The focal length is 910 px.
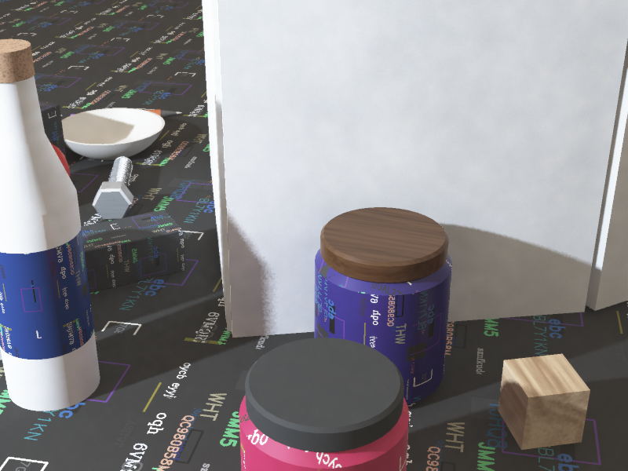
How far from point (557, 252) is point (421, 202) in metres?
0.115

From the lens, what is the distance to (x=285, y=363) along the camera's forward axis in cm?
47.3

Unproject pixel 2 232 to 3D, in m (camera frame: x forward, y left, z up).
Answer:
(0.533, 0.182, 0.002)

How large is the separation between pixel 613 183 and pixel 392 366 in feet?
0.886

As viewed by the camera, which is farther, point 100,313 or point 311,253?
point 100,313

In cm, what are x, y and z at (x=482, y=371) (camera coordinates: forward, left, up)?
(63.0, -11.6, -9.4)

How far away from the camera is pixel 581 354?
649 mm

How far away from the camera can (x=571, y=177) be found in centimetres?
64.6

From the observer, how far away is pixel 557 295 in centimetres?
69.0

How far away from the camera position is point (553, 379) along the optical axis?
555 mm

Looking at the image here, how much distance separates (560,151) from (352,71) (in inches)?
6.35

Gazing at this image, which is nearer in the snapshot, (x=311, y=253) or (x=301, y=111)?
(x=301, y=111)

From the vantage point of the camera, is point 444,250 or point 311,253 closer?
point 444,250

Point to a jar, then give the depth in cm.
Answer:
[323,410], 43.9 cm

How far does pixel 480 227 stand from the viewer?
0.654 m

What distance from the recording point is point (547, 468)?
0.542 metres

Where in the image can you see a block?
(543, 401)

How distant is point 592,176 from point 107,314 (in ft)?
1.220

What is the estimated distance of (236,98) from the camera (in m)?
0.587
